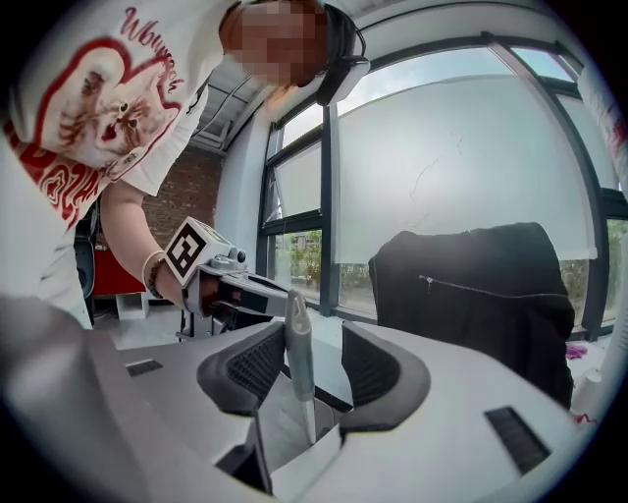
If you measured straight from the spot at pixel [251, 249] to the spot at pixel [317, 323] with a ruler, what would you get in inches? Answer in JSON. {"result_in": 42.5}
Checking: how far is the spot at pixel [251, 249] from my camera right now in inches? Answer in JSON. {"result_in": 60.2}
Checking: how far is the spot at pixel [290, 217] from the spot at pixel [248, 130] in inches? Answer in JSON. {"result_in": 55.8}
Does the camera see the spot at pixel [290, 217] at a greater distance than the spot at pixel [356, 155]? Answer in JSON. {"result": true}
